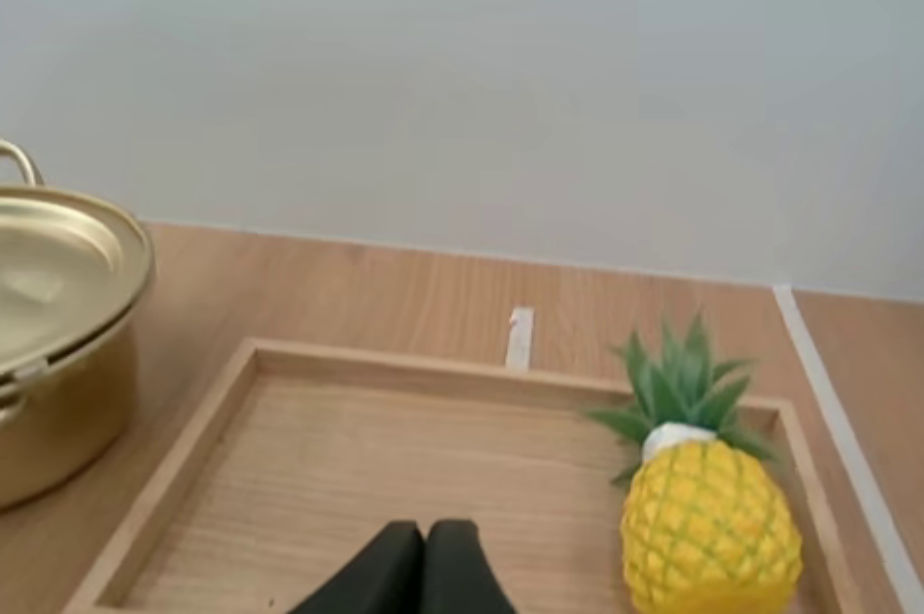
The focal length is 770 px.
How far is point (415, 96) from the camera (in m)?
0.441
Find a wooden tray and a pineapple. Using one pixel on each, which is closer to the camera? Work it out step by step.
Wooden tray: at (310, 444), depth ≈ 33.1 cm
Pineapple: at (712, 543), depth ≈ 23.4 cm
Compare the depths: 23.4 < 33.1
Closer to the camera: pineapple
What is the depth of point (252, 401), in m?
0.349
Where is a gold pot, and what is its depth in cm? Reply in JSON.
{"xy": [10, 286], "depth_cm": 29.9}
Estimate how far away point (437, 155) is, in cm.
46.1
